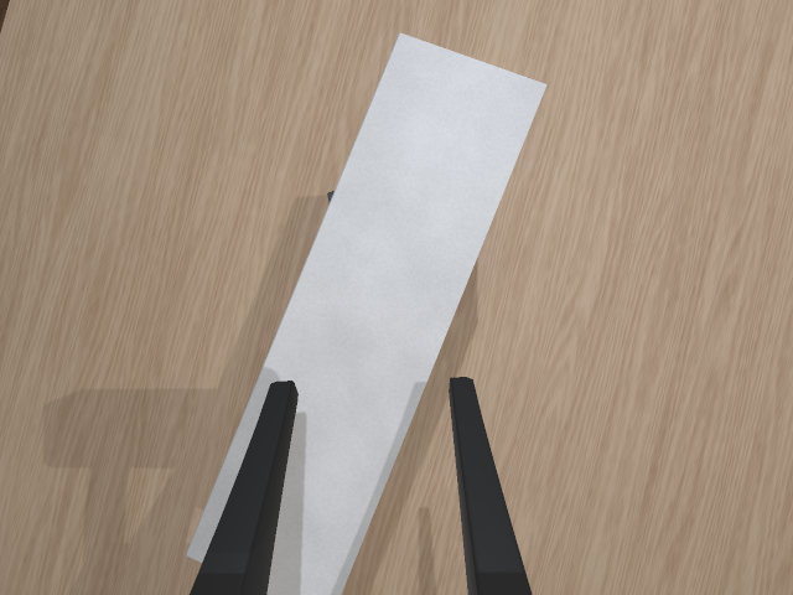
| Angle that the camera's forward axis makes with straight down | 4 deg |
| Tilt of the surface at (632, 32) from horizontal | 0 deg |
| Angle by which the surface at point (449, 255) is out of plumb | 90 deg |
